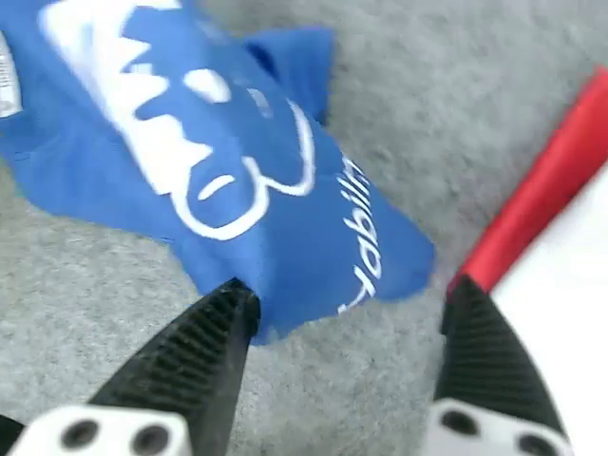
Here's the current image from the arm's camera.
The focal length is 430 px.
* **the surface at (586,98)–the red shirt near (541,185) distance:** 4.7 centimeters
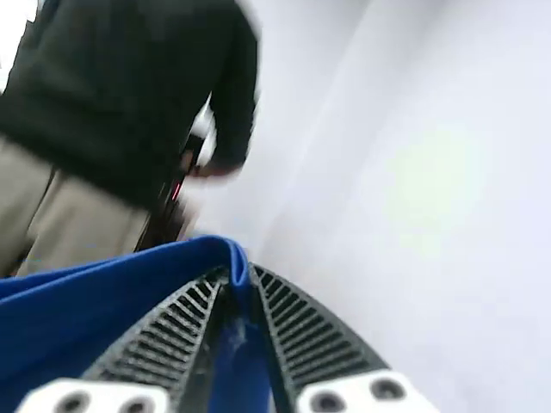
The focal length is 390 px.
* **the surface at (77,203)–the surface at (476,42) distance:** 102.1 centimeters
